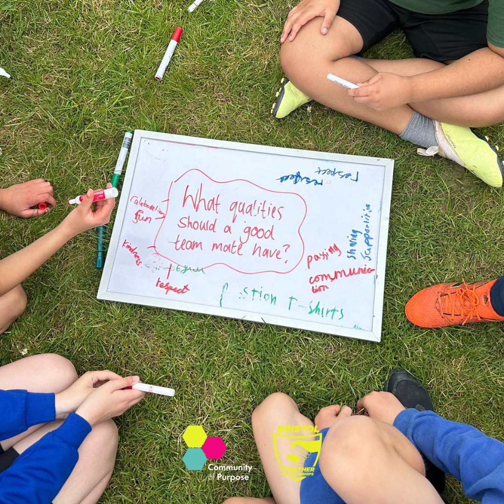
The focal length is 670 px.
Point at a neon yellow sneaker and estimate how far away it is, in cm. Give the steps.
Position in the image: (288, 99)
Edge pixels: (275, 117), (297, 87)
Apparent size = sqrt((297 - 275)**2 + (117 - 87)**2) = 37 px
Real size ~ 7.4 cm
Depth = focal length * real size / apparent size = 670 * 7.4 / 37 = 134.0 cm
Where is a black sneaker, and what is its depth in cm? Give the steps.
Position in the image: (419, 402)
Edge pixels: (400, 369), (441, 492)
Apparent size = sqrt((441 - 400)**2 + (492 - 369)**2) = 130 px
Real size ~ 24.4 cm
Depth = focal length * real size / apparent size = 670 * 24.4 / 130 = 125.8 cm
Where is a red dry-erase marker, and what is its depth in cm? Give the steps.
Position in the image: (168, 53)
Edge pixels: (157, 80), (180, 27)
Apparent size = sqrt((180 - 157)**2 + (80 - 27)**2) = 58 px
Real size ~ 11.8 cm
Depth = focal length * real size / apparent size = 670 * 11.8 / 58 = 136.3 cm
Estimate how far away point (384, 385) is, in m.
1.294
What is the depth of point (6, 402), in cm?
113.3
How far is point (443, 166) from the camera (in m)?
1.346
